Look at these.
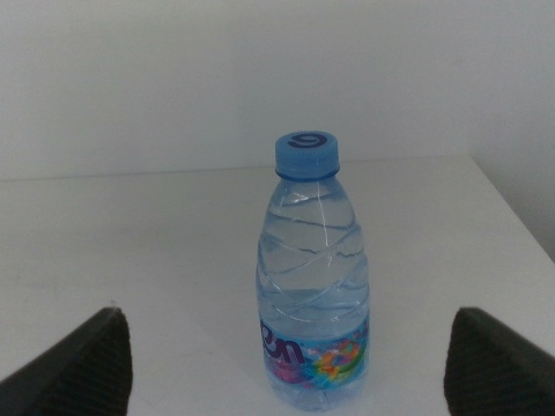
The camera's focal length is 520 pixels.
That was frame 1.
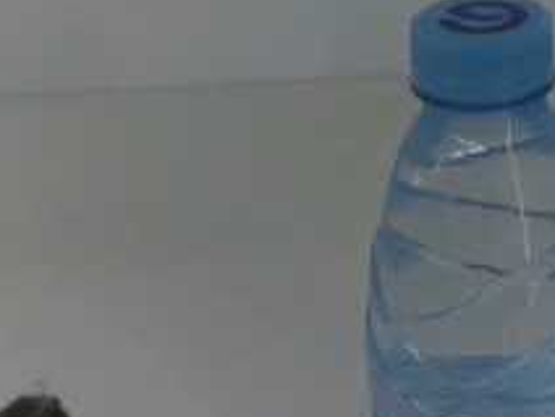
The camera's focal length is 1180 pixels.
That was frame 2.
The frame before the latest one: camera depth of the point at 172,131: 631 millimetres
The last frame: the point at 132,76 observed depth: 666 millimetres
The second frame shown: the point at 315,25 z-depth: 637 millimetres
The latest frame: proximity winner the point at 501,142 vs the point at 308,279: the point at 501,142
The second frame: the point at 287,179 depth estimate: 552 millimetres
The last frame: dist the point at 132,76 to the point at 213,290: 225 millimetres
